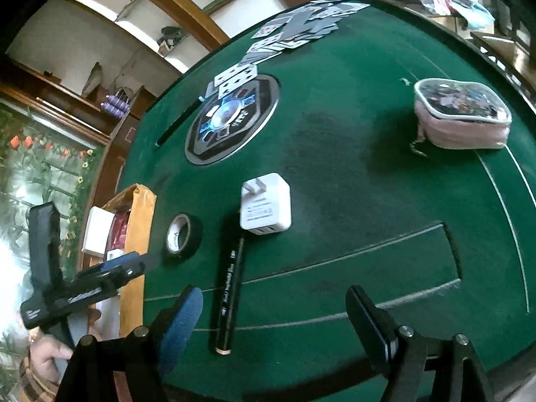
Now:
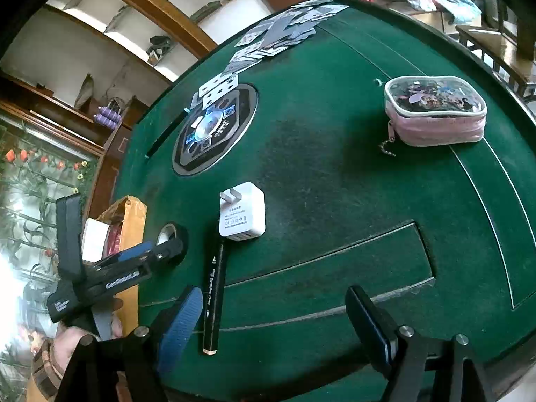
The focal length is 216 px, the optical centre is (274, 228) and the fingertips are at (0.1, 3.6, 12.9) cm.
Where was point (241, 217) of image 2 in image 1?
[266, 209]
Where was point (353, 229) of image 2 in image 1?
[383, 227]
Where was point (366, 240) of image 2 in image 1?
[395, 240]
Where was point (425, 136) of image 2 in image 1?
[454, 138]
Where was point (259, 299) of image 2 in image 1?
[280, 297]
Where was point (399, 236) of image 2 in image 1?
[427, 236]
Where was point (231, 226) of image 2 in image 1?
[255, 219]
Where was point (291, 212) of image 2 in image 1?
[319, 207]
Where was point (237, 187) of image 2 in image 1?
[261, 178]
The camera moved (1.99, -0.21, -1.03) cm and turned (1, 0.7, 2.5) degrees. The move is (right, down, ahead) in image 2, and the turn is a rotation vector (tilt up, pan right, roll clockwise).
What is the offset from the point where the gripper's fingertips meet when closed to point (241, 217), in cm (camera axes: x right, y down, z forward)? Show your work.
Match in image 1: (266, 209)
Lens distortion: small
With the camera's turn undone = (266, 209) rotated by (-1, -0.7, -2.5) degrees = (263, 213)
Disparity in x = 263 - 241 = 22 px
Pixels from centre = 263 - 274 = -11 px
Depth = (focal length × move right - pixels from centre × move ahead) / disparity = (216 × 1.99 - (-11) × (-1.03)) / 22 = (429.84 - 11.33) / 22 = 418.51 / 22 = 19.0 cm
Right of the camera = (x - centre x) × depth / focal length = (241 - 274) × 19.0 / 216 = -2.9 cm
Down from the camera = (y - centre y) × depth / focal length = (217 - 228) × 19.0 / 216 = -1.0 cm
From the fingertips = (right, down, depth) - fingertips = (-2.9, -1.0, 19.0) - (0.1, 3.6, 12.9) = (-3.0, -4.6, 6.1) cm
Would closing now pinch that exact spot? no
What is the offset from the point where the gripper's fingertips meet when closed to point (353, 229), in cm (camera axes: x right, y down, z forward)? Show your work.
Match in image 1: (383, 227)
Lens distortion: too large to triangulate
Depth by eye ≈ 16.7 cm
Right of the camera ≈ 6.5 cm
Down from the camera ≈ 0.1 cm
From the fingertips = (right, down, depth) - fingertips = (6.5, 0.1, 16.7) - (0.1, 3.6, 12.9) = (6.4, -3.5, 3.8) cm
Would closing now pinch that exact spot? no
